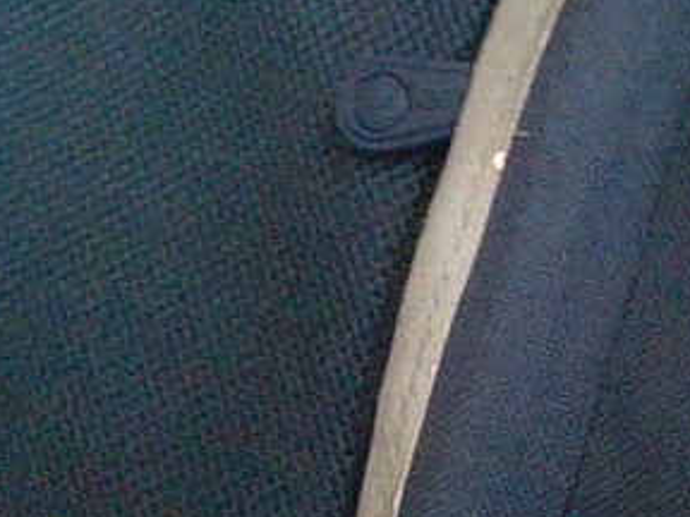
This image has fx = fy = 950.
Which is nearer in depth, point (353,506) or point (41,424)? point (353,506)
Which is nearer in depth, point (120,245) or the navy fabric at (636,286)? navy fabric at (636,286)
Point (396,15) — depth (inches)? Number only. 5.3
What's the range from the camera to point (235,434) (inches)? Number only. 5.3
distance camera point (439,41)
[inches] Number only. 5.2
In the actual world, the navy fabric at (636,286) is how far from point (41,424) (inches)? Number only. 3.5
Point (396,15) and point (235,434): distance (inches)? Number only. 2.5
